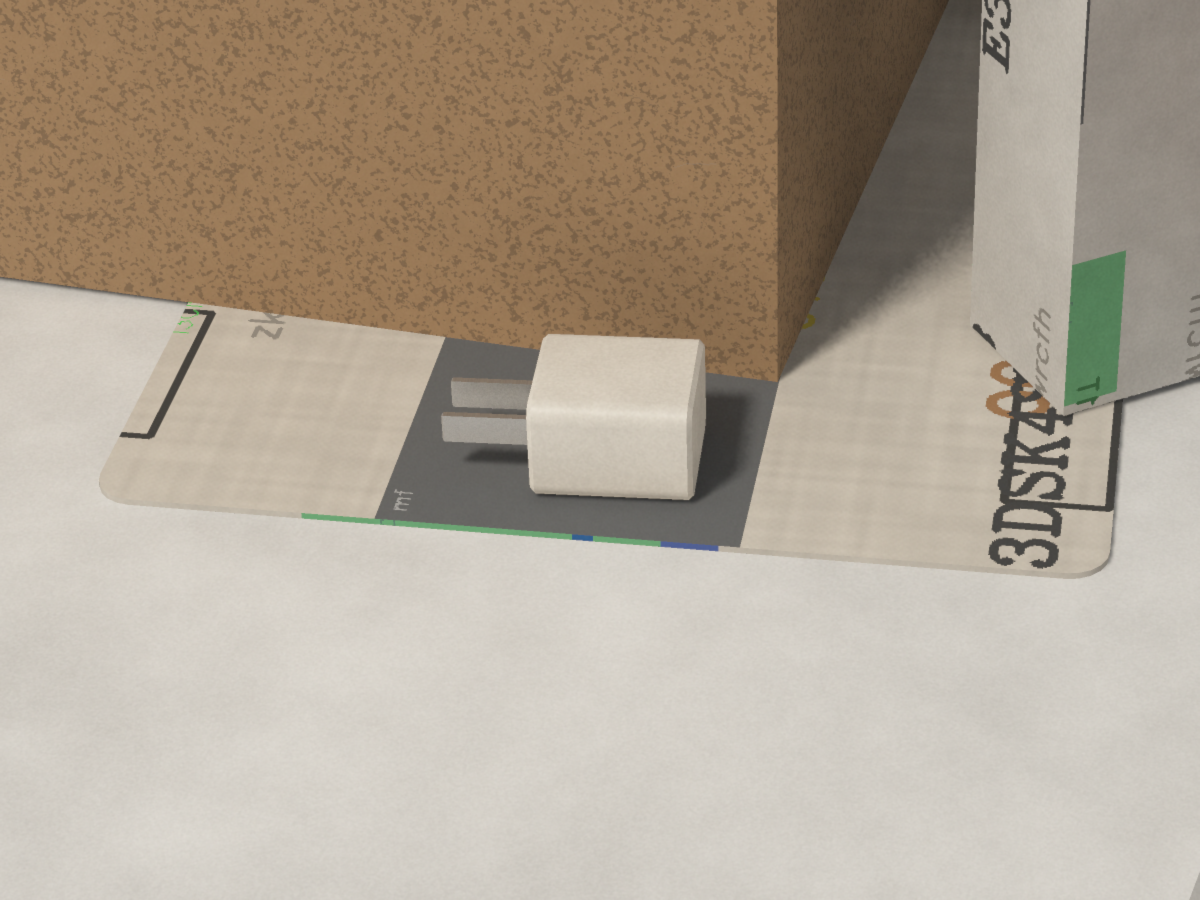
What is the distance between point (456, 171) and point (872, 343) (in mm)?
98

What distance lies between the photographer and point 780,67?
0.67 meters

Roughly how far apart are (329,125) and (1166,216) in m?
0.18

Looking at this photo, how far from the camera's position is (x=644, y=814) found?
1.958 feet

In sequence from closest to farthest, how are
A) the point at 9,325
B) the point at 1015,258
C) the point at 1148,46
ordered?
the point at 1148,46
the point at 1015,258
the point at 9,325

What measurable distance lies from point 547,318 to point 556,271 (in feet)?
0.04

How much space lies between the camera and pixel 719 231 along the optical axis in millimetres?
691

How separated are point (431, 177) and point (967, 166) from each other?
0.14 metres

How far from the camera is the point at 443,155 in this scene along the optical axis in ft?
2.30

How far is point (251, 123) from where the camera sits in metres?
0.71

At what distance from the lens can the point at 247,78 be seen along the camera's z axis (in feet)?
2.31

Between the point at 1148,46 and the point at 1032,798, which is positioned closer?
the point at 1032,798

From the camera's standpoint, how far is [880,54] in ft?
2.52

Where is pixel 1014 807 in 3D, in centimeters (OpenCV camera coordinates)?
(7.4, 6.4, 59.5)

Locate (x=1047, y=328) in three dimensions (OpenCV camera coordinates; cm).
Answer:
(9.3, -2.5, 68.9)

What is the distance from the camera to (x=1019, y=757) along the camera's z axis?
23.87 inches

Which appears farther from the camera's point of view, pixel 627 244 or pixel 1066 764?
pixel 627 244
